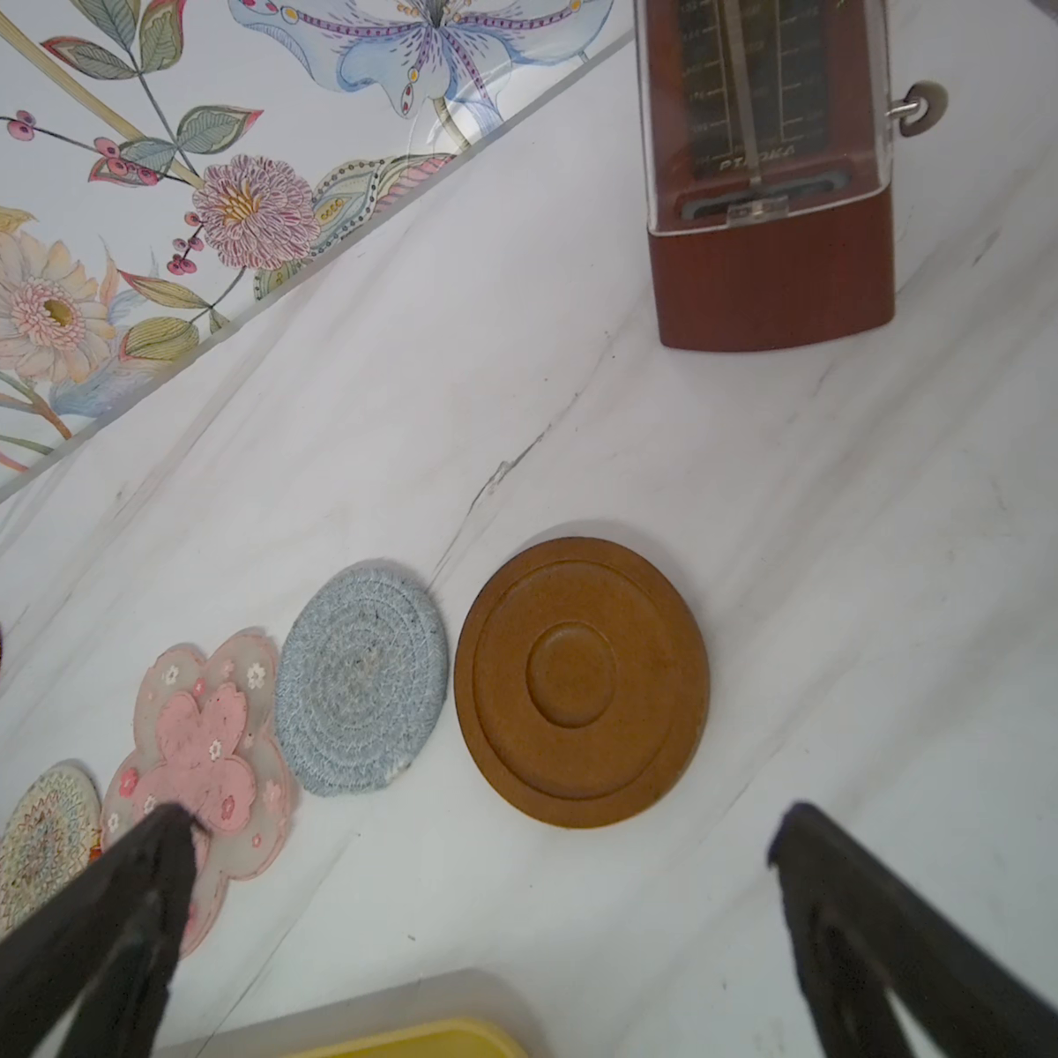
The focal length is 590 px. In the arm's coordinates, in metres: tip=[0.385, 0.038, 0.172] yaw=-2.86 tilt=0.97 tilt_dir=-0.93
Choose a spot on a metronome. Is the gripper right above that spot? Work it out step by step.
Metronome: at (771, 182)
Going straight down, the gripper lands at: (663, 803)
Gap right in the picture ~ 0.075 m
Gap up in the picture ~ 0.185 m
Picture right, in the arm's axes = (cos(yaw), sin(yaw)) = (cos(-2.86), sin(-2.86)) = (-0.961, -0.278)
Picture up, in the arm's axes = (-sin(yaw), cos(yaw)) = (0.278, -0.961)
Move = gap right * picture right + gap up * picture up = 0.075 * (-0.961, -0.278) + 0.185 * (0.278, -0.961) = (-0.021, -0.199) m
Target = tip + move = (0.385, 0.038) + (-0.021, -0.199) = (0.364, -0.161) m
Distance to move = sqrt((-0.021)**2 + (-0.199)**2) = 0.200 m
Lined up (within 0.02 m)? 0.200 >= 0.02, so no
